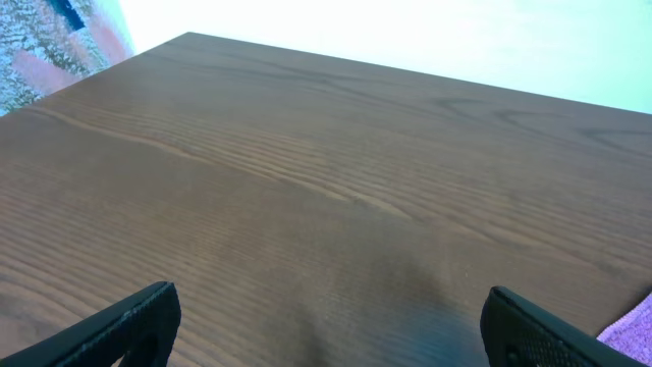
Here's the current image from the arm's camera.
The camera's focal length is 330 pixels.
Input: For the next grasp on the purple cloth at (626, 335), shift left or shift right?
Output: Right.
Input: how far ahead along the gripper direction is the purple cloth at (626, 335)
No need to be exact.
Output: Approx. 9 centimeters.
